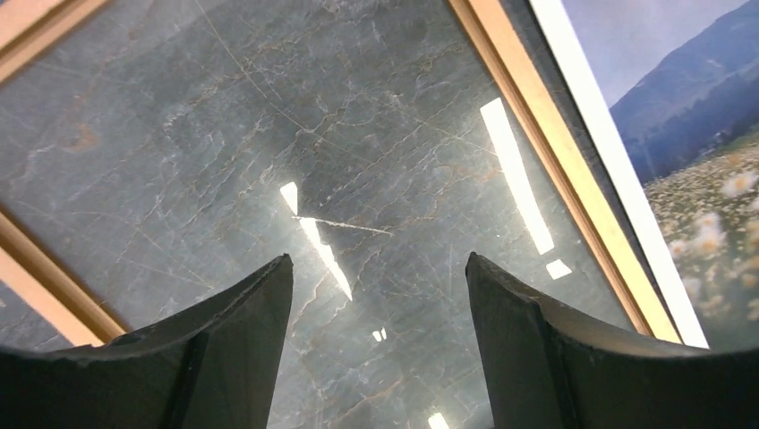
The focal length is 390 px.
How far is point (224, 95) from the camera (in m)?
0.24
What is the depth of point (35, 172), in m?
0.23
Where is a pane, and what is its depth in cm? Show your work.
Pixel: (235, 133)
Edge pixels: (124, 318), (498, 92)
Size in the image = sqrt((498 - 124)^2 + (318 - 92)^2) = 437 px
Physical size: about 29.5 cm
Distance = focal length * physical size / size in the image = 390 * 29.5 / 437 = 26.3 cm
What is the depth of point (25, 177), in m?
0.23
